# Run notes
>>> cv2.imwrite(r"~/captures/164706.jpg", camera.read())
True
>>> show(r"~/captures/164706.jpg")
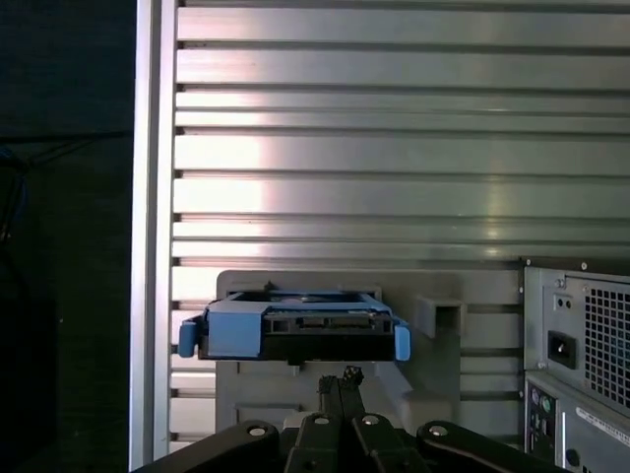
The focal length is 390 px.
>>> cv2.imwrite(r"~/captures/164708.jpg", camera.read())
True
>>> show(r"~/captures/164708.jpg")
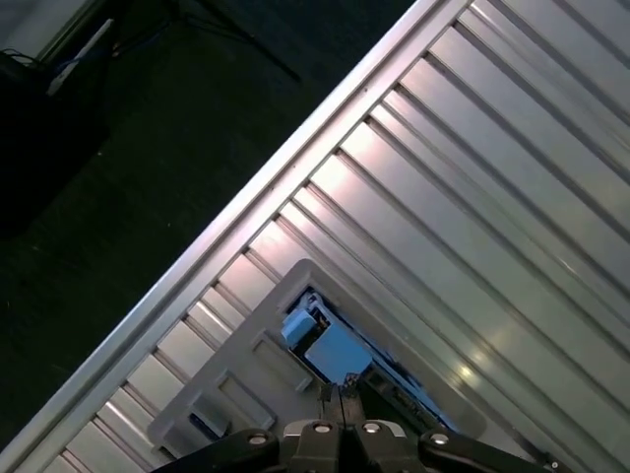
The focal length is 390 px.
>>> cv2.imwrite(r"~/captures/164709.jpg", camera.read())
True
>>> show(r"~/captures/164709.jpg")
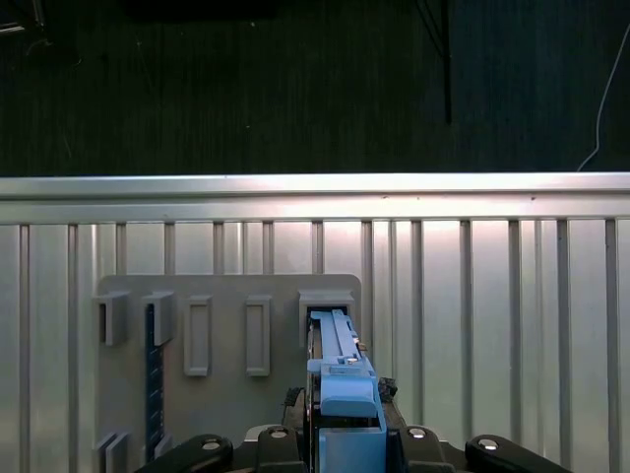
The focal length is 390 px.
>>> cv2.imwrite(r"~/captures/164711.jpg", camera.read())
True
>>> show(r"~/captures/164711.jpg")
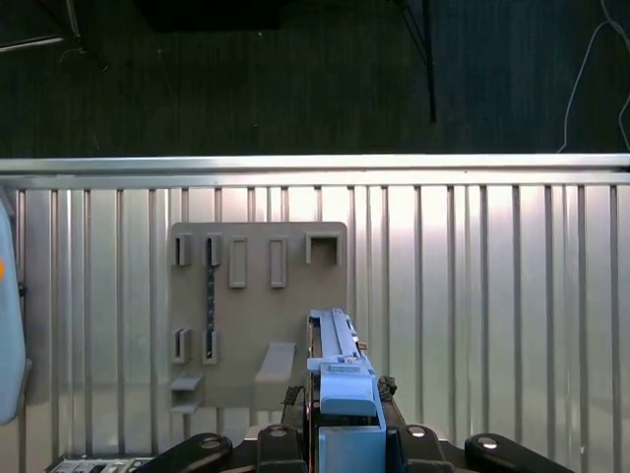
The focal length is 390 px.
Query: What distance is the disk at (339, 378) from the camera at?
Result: 13.3 centimetres
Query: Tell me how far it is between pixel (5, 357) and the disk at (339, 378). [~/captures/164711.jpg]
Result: 45.9 centimetres
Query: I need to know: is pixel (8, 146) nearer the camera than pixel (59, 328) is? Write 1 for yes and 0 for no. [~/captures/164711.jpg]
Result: 0
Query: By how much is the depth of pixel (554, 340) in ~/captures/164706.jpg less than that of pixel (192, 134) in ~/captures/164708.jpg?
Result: 83.8 centimetres
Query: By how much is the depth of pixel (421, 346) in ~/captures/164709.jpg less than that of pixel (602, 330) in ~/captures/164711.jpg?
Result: 15.2 centimetres
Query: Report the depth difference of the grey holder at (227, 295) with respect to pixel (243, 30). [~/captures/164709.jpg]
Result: -83.6 centimetres
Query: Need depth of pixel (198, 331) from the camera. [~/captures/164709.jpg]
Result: 29.5 centimetres
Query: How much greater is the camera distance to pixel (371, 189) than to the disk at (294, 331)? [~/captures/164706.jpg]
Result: 15.6 centimetres
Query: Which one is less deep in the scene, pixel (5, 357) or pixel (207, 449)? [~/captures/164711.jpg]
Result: pixel (207, 449)
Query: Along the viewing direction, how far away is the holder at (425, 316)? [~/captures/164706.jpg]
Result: 31.9 centimetres
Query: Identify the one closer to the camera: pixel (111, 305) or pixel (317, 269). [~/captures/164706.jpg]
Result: pixel (317, 269)
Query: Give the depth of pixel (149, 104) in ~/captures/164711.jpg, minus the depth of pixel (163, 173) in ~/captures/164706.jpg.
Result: 92.9 centimetres
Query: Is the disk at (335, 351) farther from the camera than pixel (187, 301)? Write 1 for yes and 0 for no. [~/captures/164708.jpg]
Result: 0
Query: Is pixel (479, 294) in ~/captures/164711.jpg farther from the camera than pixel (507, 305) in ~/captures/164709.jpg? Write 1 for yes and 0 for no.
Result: 1
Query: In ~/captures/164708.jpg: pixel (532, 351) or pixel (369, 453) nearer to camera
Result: pixel (369, 453)
